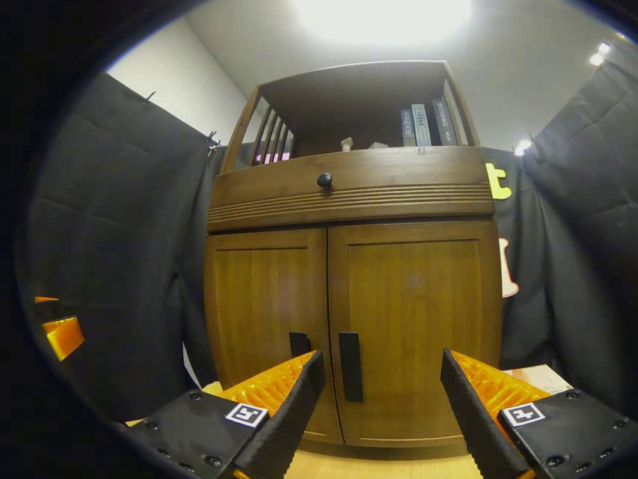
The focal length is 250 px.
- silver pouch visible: No
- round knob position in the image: (x=324, y=179)
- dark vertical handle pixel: (x=350, y=366)
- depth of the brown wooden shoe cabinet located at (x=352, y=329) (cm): 34.5
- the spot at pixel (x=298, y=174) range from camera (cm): 43.4
